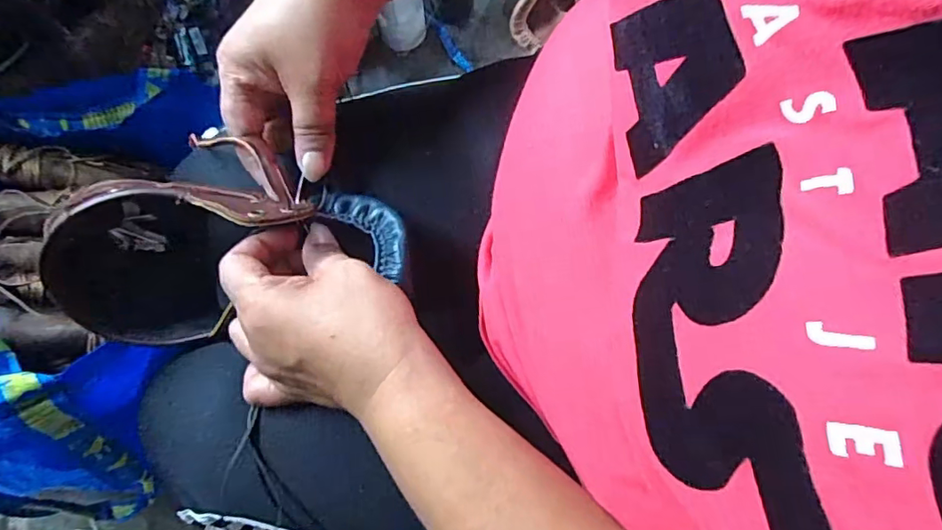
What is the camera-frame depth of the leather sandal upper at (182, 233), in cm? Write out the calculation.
Edges: (39, 268), (406, 247)
Actual span across the view ≈ 19.9 cm
Span in pixels = √((406 - 39)² + (268 - 247)²) = 368 px
Focal length ≈ 550 px
Depth = focal length · actual span / span in pixels = 550 · 19.9 / 368 = 29.7 cm
